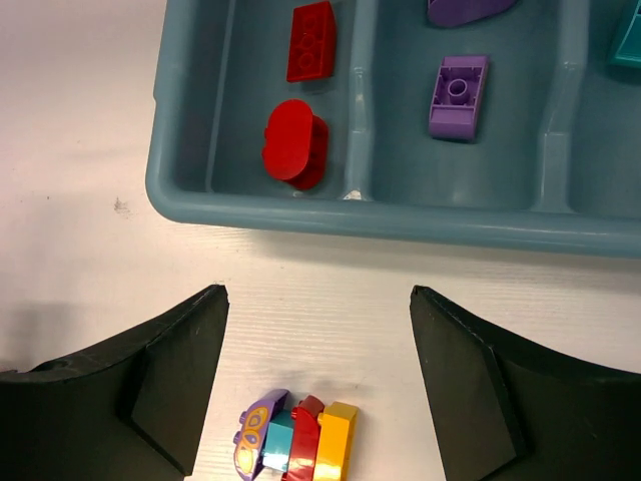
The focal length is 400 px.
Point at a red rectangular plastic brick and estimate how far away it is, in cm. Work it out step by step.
Location: (312, 44)
Edges: (290, 39), (335, 44)
Size in pixels = √((335 − 290)² + (44 − 39)²) = 45 px
Real size ≈ 3.7 cm
Depth = focal length × real size ÷ size in pixels = 400 × 3.7 ÷ 45 = 32.9 cm
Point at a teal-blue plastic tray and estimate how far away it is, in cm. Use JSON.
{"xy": [548, 177], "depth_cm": 23.5}
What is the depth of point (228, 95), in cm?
30.8
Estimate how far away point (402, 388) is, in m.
0.294
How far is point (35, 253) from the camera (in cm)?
39.5
